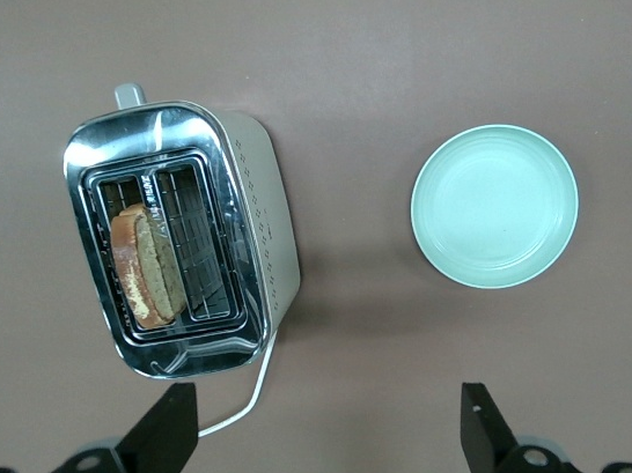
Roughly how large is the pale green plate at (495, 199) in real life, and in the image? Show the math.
Physical size ≈ 19.8 cm
Edge pixels: (411, 206), (578, 206)
Size in pixels = 578 - 411 = 167 px
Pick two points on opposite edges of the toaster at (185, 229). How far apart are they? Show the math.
Physical size ≈ 24.2 cm
Edge pixels: (154, 103), (221, 369)
Size in pixels = √((221 - 154)² + (369 - 103)²) = 274 px
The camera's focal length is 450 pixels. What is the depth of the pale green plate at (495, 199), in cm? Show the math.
Distance from the camera = focal length × physical size / size in pixels = 450 × 19.8 / 167 = 53.4 cm
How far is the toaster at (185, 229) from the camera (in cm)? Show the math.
Distance from the camera = focal length × physical size / size in pixels = 450 × 24.2 / 274 = 39.7 cm
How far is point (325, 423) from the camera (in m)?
0.62
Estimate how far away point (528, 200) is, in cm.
54.8
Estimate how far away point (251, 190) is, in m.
0.41
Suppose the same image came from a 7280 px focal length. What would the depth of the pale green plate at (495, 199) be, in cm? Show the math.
Distance from the camera = focal length × physical size / size in pixels = 7280 × 19.8 / 167 = 863.1 cm
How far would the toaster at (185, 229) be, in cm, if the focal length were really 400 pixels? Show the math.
Distance from the camera = focal length × physical size / size in pixels = 400 × 24.2 / 274 = 35.3 cm
